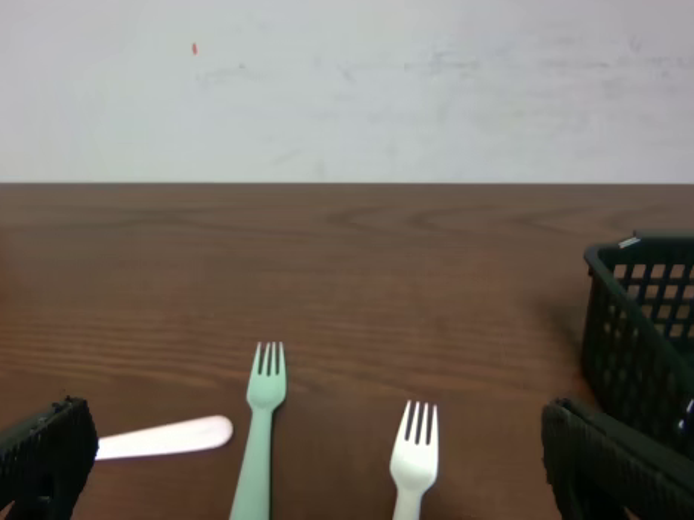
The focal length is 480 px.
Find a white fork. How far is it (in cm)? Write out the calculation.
Location: (413, 453)
Opposite edges: (390, 459), (439, 459)
Size in pixels = 439 - 390 = 49 px
Actual size ~ 2.8 cm
Distance from the camera = focal length * actual size / size in pixels = 480 * 2.8 / 49 = 27.4 cm
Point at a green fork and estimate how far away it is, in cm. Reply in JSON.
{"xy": [260, 433], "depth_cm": 29.1}
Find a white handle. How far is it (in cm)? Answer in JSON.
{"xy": [168, 437], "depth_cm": 28.9}
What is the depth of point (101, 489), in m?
0.266
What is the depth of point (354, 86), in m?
0.555
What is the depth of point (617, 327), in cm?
27.5
